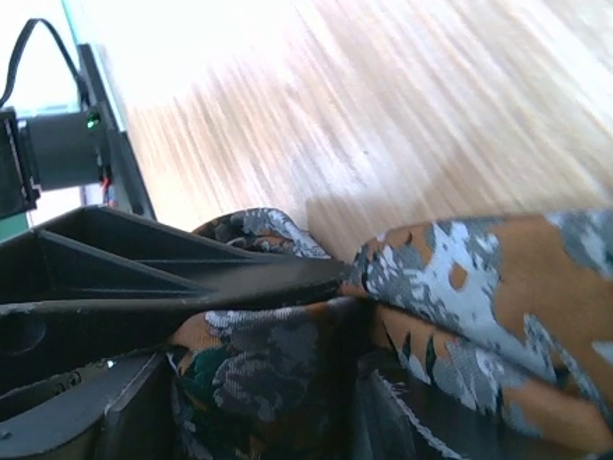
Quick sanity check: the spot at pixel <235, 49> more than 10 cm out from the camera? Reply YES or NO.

YES

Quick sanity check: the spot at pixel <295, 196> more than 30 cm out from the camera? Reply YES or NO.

NO

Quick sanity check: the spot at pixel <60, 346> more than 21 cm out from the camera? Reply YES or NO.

NO

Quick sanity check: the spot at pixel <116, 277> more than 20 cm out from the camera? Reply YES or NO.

NO

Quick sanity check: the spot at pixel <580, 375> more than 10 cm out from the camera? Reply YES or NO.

NO

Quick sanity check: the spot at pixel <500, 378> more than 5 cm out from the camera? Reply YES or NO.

YES

